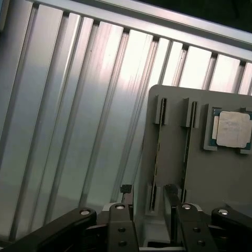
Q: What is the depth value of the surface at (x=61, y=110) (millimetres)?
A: Around 271 millimetres.
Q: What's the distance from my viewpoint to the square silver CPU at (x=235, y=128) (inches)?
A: Close to 9.7 inches.
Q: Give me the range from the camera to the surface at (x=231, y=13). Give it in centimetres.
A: Close to 107.6 centimetres.
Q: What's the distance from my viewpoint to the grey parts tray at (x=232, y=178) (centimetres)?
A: That's 26.0 centimetres.
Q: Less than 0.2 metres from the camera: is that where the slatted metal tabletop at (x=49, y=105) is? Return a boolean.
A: false
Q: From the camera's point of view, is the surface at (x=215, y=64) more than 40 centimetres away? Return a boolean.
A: false
